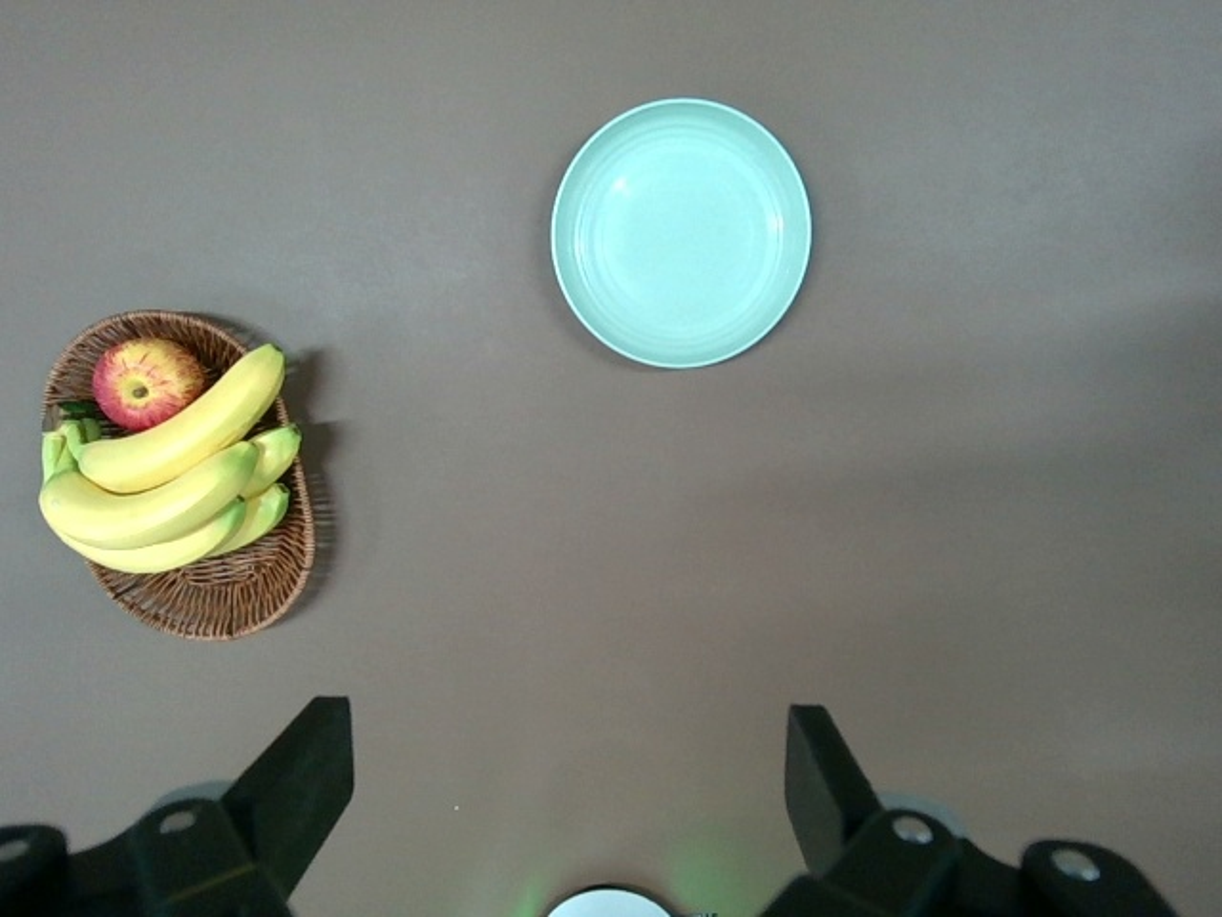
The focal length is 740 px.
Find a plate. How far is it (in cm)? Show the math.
Pixel: (680, 214)
Endpoints: (682, 100), (682, 367)
Apparent size = 367 - 100 = 267 px
Real size ≈ 19.8 cm
Depth = focal length × real size / apparent size = 740 × 19.8 / 267 = 54.9 cm
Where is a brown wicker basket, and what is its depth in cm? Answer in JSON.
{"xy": [226, 597], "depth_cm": 64.4}
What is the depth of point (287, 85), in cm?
56.9
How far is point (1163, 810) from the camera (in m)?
0.683
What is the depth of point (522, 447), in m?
0.624
